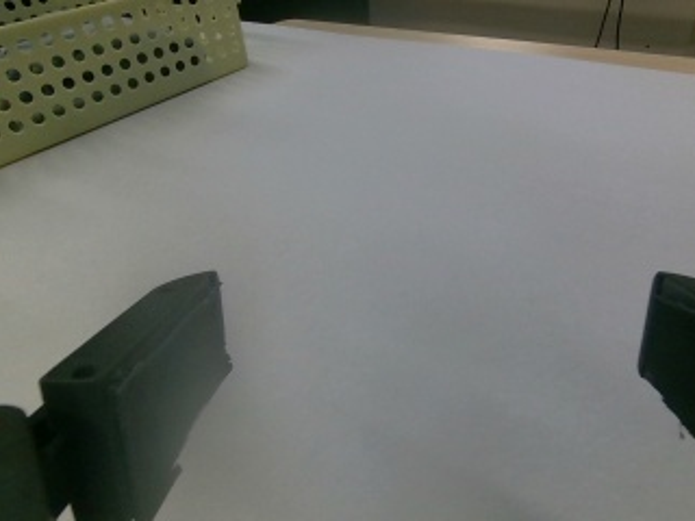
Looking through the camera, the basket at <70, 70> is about 35.7 centimeters away.
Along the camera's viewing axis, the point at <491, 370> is 16.2 centimeters out.
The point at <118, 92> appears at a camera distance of 39.1 centimeters.
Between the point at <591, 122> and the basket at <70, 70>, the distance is 36.5 centimeters.
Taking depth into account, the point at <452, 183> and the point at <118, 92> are 29.0 centimeters apart.
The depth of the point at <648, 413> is 14.0 centimeters.
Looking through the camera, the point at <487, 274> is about 19.8 centimeters away.
